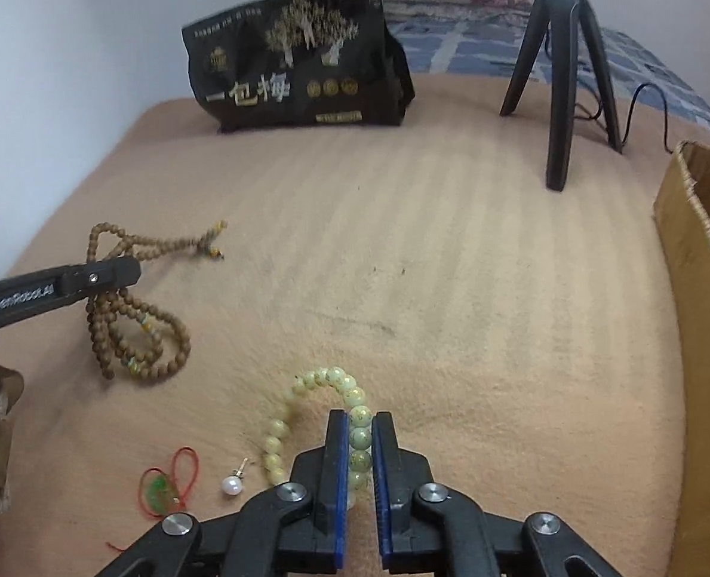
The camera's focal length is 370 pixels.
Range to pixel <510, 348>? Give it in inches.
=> Seen from the camera, pixel <510, 348> lies at a depth of 6.2in.
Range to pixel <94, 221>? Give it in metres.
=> Pixel <94, 221> has a depth from the camera of 0.334m.
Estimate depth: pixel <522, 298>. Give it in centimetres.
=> From the viewpoint of this photo, pixel <522, 298> is 17.5cm away.
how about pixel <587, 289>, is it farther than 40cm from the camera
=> No.
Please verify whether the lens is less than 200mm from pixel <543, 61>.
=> No.
